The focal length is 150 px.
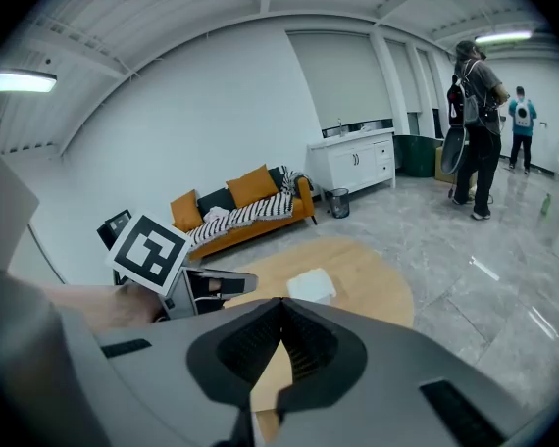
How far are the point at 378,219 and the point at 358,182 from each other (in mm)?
533

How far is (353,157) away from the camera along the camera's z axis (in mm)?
1440

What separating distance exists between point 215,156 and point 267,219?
105.9cm

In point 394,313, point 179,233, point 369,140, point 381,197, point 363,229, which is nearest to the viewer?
point 179,233

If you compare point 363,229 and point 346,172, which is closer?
point 363,229

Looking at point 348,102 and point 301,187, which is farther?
point 348,102

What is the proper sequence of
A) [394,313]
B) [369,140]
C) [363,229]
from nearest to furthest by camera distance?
[394,313] < [363,229] < [369,140]

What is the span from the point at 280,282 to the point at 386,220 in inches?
49.64

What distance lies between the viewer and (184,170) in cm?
162.8

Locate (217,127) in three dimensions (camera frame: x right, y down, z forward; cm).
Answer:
(-73.7, -112.8, 151.2)

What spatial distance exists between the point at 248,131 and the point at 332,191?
1210 millimetres

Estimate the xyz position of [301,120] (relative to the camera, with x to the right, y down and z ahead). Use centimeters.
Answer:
(26.6, -128.9, 162.2)

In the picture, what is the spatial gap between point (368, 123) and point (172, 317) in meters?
2.894

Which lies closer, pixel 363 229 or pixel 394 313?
pixel 394 313

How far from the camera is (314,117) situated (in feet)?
5.330

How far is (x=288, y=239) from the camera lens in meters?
1.484

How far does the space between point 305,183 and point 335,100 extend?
1.535 m

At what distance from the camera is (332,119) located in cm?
177.3

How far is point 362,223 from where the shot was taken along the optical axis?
1.298 m

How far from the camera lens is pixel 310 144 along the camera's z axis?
174.3cm

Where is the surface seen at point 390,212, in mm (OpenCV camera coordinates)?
(1120, -119, 1278)

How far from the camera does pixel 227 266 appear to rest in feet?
4.701

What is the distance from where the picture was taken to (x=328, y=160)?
142.8 centimetres
